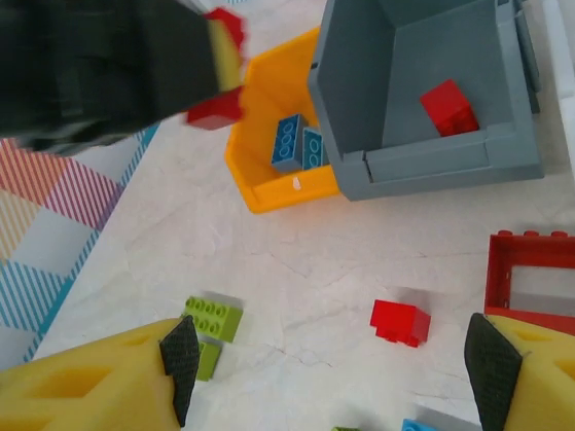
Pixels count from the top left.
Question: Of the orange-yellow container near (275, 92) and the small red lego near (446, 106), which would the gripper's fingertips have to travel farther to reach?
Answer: The orange-yellow container

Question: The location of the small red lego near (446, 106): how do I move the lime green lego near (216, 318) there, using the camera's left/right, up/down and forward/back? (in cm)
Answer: 20.4 centimetres right, 19.2 centimetres up and 4.9 centimetres back

